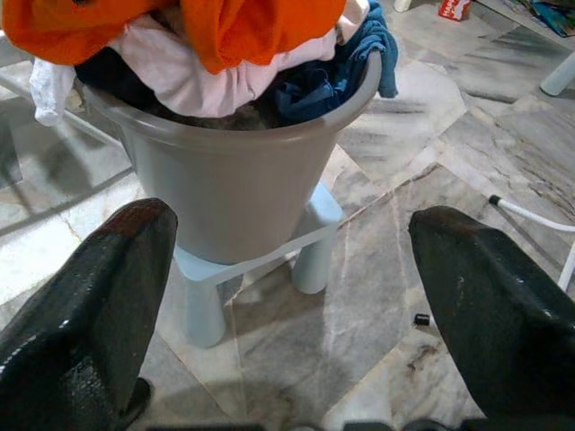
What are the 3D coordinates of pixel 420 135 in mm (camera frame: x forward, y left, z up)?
(1253, -467, 262)

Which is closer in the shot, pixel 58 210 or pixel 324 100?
pixel 324 100

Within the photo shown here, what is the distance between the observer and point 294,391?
0.768m

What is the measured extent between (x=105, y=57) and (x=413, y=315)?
839 mm

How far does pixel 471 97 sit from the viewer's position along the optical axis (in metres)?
1.414

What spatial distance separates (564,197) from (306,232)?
1014mm

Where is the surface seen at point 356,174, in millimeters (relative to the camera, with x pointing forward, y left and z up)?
(1115, -221, 113)

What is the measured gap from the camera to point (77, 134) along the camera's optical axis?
1.086 metres

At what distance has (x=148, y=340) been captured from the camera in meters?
0.086

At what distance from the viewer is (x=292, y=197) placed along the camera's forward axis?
0.466m

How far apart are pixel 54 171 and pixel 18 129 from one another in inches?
8.17

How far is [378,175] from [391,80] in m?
0.671

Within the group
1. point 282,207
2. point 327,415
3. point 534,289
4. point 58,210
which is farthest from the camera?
point 58,210

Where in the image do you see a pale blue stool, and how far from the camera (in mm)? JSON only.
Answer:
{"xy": [270, 256], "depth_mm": 643}

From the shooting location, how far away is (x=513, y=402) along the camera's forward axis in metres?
0.065

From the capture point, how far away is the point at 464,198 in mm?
1122

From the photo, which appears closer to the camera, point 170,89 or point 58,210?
point 170,89

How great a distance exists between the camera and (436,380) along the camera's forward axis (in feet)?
2.674
